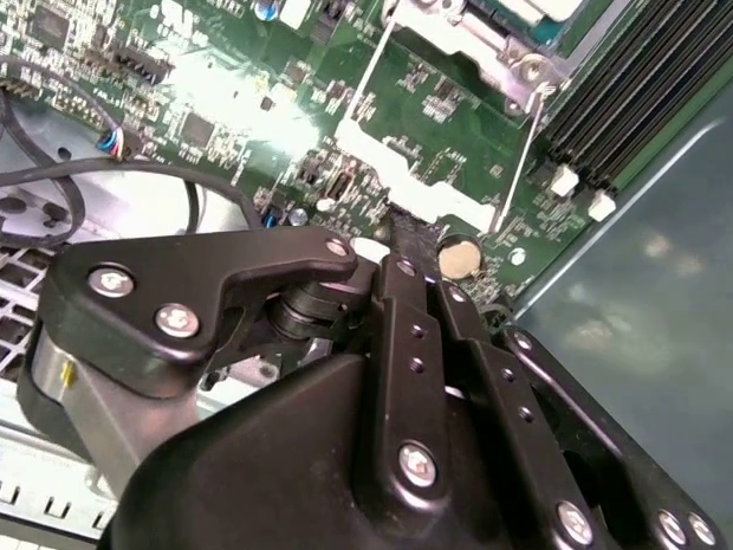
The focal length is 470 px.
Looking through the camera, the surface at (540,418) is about 0.09 meters away.
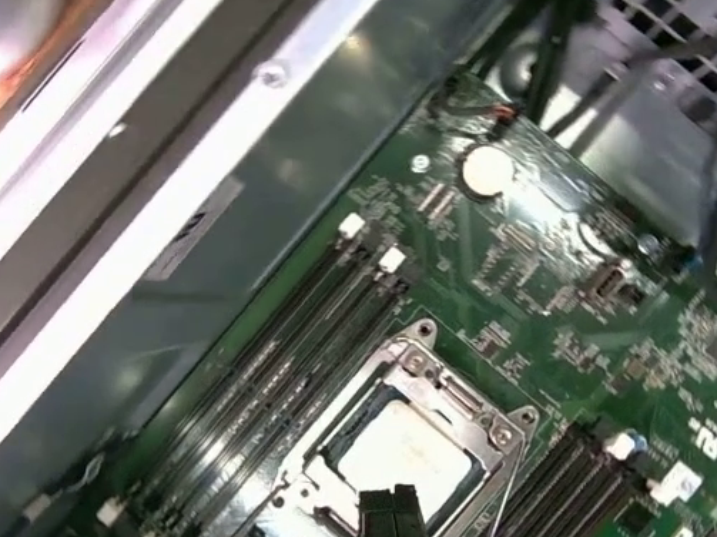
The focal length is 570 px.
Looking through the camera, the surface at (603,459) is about 0.22 meters away.
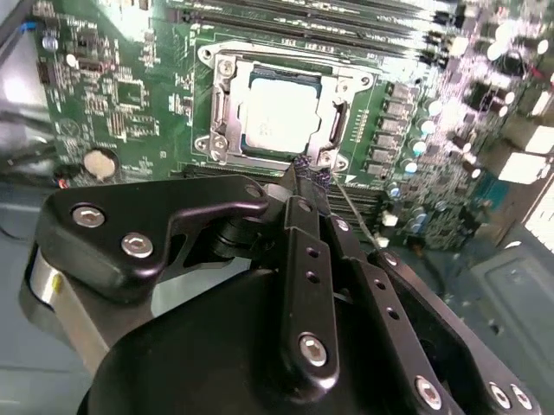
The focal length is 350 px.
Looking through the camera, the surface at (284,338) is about 0.06 meters away.
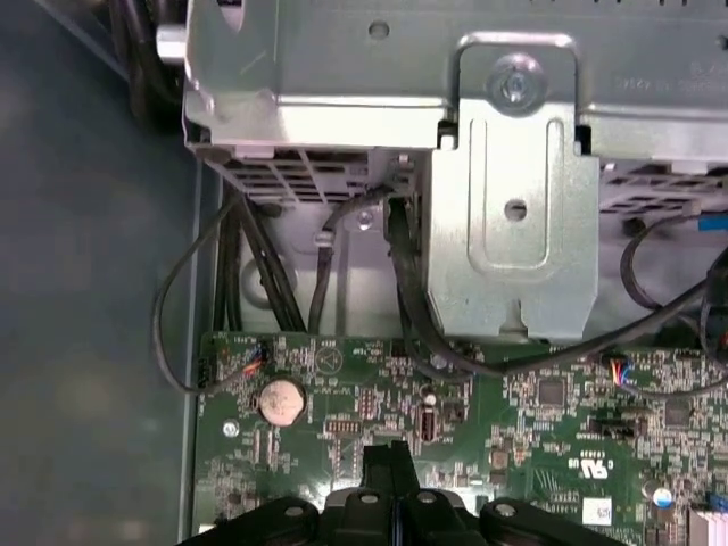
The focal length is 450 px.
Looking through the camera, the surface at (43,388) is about 0.11 meters away.
